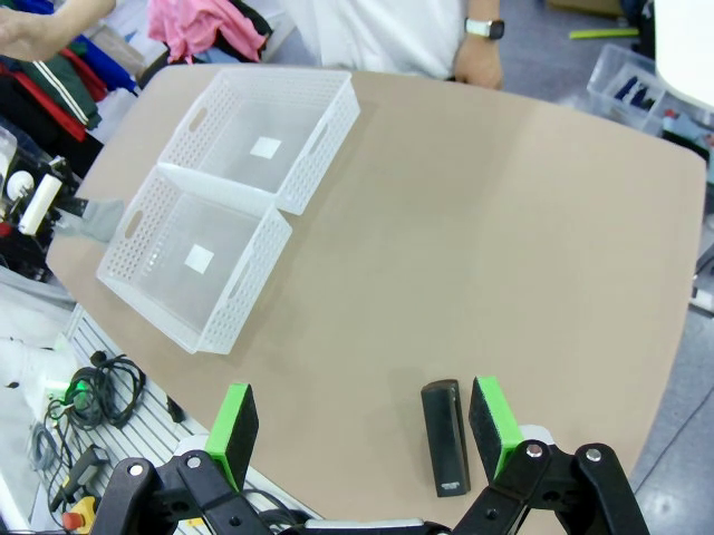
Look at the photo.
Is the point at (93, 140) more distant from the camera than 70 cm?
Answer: Yes
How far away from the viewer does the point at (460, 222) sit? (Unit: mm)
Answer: That's 471 mm.
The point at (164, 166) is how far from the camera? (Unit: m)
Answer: Somewhere near 0.592 m.
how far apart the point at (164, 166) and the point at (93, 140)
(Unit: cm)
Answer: The distance is about 156.2 cm.
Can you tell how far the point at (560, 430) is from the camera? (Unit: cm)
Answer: Somewhere near 35.5 cm.
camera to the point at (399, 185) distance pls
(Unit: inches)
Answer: Depth: 20.3 in.
